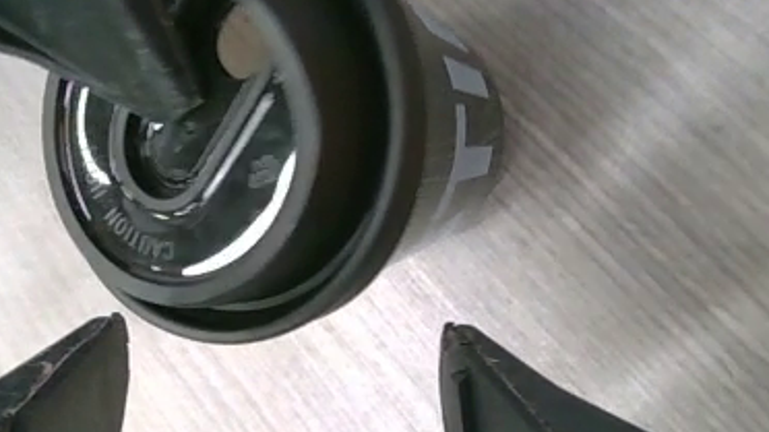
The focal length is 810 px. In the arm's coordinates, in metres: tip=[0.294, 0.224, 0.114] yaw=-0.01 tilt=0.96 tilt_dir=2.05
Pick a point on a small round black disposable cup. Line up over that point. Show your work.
Small round black disposable cup: pixel (402, 141)
Going straight down, the gripper lands at: (294, 338)
Error right in the image ≈ 0.021 m
Error up in the image ≈ 0.036 m
Image right, in the arm's axes = (cos(yaw), sin(yaw)) = (cos(-0.01), sin(-0.01)) = (1.000, -0.010)
Image up, in the arm's axes = (-sin(yaw), cos(yaw)) = (0.010, 1.000)
Move = error right · image right + error up · image up = 0.021 · (1.000, -0.010) + 0.036 · (0.010, 1.000) = (0.021, 0.036) m
New position = tip + move = (0.294, 0.224) + (0.021, 0.036) = (0.315, 0.260) m
Distance to move = √(0.021² + 0.036²) = 0.042 m
Already lined up (within 0.02 m)? 0.042 ≥ 0.02, so no
